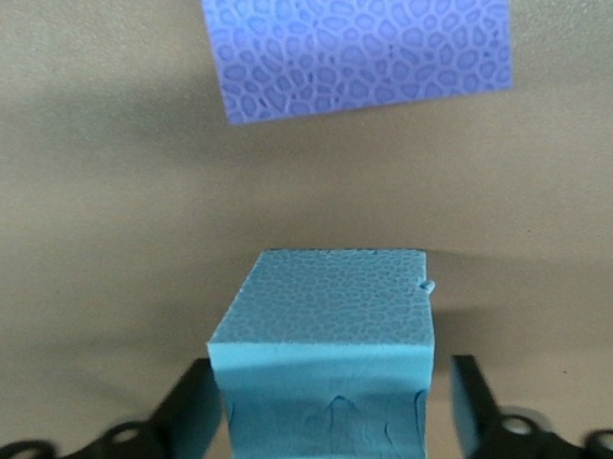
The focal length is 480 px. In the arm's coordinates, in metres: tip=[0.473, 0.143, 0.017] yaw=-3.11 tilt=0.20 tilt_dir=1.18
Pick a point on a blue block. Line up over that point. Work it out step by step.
Blue block: pixel (322, 391)
Going straight down, the gripper lands at: (337, 381)
Gap right in the picture ~ 0.003 m
Gap up in the picture ~ 0.026 m, after correcting for the viewing angle (in raw pixels, the point is below the landing spot)
Picture right, in the arm's axes = (cos(yaw), sin(yaw)) = (cos(-3.11), sin(-3.11)) = (-1.000, -0.032)
Picture up, in the arm's axes = (-sin(yaw), cos(yaw)) = (0.032, -1.000)
Move = gap right * picture right + gap up * picture up = 0.003 * (-1.000, -0.032) + 0.026 * (0.032, -1.000) = (-0.002, -0.026) m
New position = tip + move = (0.473, 0.143) + (-0.002, -0.026) = (0.471, 0.117) m
Distance to move = sqrt((-0.002)**2 + (-0.026)**2) = 0.026 m
Lined up before the move (within 0.02 m)? 0.026 >= 0.02, so no
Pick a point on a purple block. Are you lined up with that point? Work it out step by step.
Purple block: pixel (354, 5)
Going straight down, the gripper lands at: (337, 381)
Gap right in the picture ~ 0.009 m
Gap up in the picture ~ 0.118 m
Picture right, in the arm's axes = (cos(yaw), sin(yaw)) = (cos(-3.11), sin(-3.11)) = (-1.000, -0.032)
Picture up, in the arm's axes = (-sin(yaw), cos(yaw)) = (0.032, -1.000)
Move = gap right * picture right + gap up * picture up = 0.009 * (-1.000, -0.032) + 0.118 * (0.032, -1.000) = (-0.005, -0.118) m
New position = tip + move = (0.473, 0.143) + (-0.005, -0.118) = (0.468, 0.025) m
Distance to move = sqrt((-0.005)**2 + (-0.118)**2) = 0.118 m
Lined up (within 0.02 m)? 0.118 >= 0.02, so no
